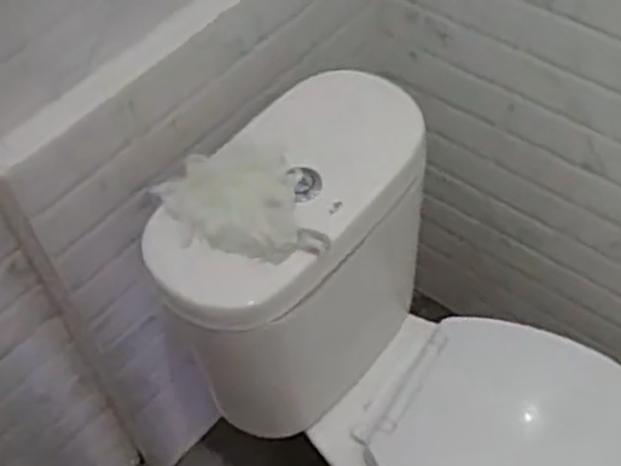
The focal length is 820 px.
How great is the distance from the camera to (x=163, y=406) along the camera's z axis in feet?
4.462

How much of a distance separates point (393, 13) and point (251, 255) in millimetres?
503

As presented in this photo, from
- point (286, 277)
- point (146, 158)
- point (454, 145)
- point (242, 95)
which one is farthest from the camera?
point (454, 145)

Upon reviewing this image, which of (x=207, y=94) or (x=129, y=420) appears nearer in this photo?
(x=207, y=94)

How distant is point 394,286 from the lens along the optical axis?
1.092 m

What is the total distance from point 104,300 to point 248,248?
1.040 ft

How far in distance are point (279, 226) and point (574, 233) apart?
2.245ft

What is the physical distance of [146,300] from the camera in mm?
1164

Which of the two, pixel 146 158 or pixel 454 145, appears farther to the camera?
pixel 454 145

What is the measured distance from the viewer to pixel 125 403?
1325 millimetres

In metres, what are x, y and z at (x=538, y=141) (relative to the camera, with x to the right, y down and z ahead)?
(0.334, -0.133, 1.212)

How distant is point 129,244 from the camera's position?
102.9 cm

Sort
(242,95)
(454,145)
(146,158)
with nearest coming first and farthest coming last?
(146,158) < (242,95) < (454,145)

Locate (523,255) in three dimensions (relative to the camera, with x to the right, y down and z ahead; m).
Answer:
(0.373, 0.040, 1.432)

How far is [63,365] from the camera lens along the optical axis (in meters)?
1.127

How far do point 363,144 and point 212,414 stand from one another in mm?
715

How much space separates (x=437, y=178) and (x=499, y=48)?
0.293 metres

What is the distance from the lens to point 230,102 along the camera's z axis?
3.418 feet

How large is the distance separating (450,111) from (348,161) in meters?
0.423

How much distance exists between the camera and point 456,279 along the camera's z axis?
1555mm

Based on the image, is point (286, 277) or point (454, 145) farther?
point (454, 145)

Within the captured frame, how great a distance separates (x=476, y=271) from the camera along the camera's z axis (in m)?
1.519

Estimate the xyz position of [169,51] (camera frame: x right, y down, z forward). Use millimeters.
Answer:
(-154, -198, 906)
